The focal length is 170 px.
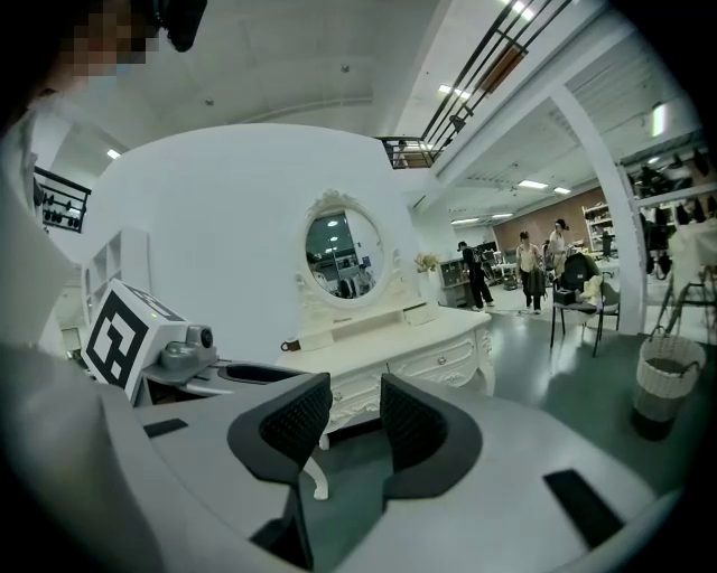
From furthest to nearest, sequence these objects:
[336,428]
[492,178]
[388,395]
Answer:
[492,178] → [336,428] → [388,395]

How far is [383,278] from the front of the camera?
970mm

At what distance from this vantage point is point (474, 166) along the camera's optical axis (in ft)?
6.45

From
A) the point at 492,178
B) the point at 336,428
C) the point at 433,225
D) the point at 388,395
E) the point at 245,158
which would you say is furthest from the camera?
the point at 433,225

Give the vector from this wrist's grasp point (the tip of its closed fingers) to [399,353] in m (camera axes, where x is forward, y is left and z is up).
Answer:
(0.478, -0.167, -0.176)

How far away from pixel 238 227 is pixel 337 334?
887 millimetres

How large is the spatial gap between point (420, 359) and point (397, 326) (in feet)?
0.94

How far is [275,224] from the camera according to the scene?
0.92m

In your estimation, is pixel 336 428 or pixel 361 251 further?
pixel 361 251

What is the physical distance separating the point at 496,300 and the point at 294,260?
4212 mm

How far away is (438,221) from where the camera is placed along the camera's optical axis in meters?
3.93

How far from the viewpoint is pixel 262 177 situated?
0.90 m

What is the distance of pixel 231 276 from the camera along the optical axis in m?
0.89

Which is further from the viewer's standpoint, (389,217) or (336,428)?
(389,217)

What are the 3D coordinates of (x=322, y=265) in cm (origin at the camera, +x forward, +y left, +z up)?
(98.4, 19.8, 14.6)

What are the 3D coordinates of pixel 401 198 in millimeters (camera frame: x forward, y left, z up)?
(1035, -311, 620)

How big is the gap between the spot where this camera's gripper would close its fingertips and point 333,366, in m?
0.54

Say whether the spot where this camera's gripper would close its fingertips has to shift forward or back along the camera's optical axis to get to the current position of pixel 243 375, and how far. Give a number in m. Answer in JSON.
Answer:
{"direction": "forward", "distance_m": 0.034}

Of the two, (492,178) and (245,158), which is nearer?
(245,158)

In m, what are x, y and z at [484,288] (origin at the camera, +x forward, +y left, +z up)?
(3.230, -2.875, 0.050)

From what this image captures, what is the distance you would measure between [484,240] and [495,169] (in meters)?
2.65

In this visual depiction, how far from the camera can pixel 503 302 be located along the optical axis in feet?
9.36

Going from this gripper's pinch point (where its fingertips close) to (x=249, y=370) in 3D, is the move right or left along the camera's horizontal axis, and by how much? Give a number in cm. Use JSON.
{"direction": "left", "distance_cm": 10.1}

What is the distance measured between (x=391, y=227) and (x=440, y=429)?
108.7 centimetres

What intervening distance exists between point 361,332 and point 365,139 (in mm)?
1366

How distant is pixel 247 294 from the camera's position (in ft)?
2.95

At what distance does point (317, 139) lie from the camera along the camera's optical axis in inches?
37.55
